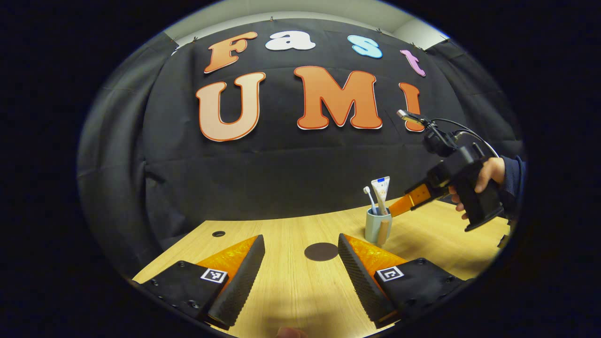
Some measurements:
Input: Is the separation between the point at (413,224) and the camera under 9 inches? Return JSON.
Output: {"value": false}
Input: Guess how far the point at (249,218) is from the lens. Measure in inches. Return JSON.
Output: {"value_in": 26.5}
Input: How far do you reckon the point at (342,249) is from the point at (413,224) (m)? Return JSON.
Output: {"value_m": 0.548}
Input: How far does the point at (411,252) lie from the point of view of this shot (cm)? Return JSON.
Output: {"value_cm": 29.3}
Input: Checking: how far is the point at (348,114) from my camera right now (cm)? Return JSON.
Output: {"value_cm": 58.7}
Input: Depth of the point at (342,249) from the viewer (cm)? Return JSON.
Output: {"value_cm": 12.3}
